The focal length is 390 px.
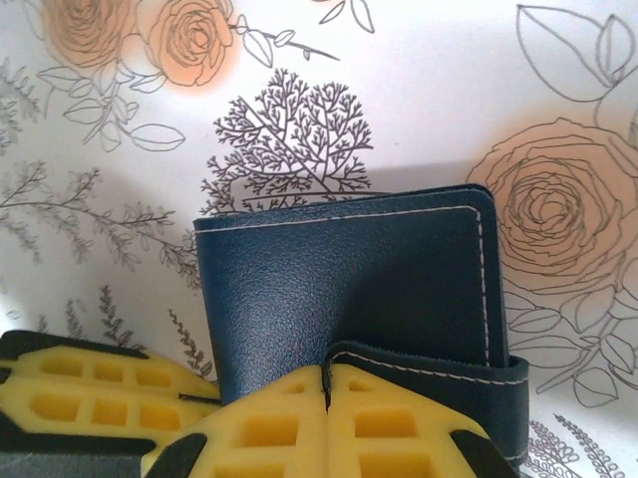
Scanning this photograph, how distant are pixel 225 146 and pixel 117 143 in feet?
0.135

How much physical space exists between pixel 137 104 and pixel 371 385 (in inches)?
4.21

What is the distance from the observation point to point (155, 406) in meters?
0.103

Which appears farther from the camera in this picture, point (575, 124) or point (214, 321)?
point (214, 321)

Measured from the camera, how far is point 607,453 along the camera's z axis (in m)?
0.089

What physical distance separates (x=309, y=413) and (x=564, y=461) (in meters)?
0.069

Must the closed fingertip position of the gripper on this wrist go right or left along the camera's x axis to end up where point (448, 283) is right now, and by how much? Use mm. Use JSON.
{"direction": "right", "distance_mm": 26}

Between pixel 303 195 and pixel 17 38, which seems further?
pixel 17 38

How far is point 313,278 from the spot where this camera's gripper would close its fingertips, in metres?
0.026

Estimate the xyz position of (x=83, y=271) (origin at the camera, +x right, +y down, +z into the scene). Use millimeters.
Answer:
(-86, 12, 139)

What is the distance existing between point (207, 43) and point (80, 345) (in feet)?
0.317

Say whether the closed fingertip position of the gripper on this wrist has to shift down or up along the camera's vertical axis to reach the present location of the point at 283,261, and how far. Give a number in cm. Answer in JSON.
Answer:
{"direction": "up", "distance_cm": 3.0}

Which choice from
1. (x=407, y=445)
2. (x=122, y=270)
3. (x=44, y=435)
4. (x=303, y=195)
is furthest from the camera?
(x=122, y=270)

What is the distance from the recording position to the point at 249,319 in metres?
0.101

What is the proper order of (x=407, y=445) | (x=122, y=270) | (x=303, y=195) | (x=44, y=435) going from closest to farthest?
(x=407, y=445) → (x=44, y=435) → (x=303, y=195) → (x=122, y=270)

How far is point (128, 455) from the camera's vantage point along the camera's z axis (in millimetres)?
83

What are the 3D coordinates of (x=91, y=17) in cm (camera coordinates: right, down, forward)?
(-7.3, -7.0, 12.1)

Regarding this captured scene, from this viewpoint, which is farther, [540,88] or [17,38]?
[17,38]

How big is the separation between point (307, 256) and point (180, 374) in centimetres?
6.4

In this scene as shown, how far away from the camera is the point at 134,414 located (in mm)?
96

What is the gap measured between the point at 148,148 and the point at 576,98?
0.378 ft

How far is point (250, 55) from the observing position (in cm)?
10.5

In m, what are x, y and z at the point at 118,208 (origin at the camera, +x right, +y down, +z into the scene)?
(-0.068, -0.010, 0.129)

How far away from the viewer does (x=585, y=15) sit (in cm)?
7.9

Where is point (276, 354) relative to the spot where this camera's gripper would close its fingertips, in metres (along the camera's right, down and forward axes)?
(-0.013, -0.006, 0.007)

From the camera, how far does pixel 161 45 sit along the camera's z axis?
114mm

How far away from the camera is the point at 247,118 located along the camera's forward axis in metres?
0.108
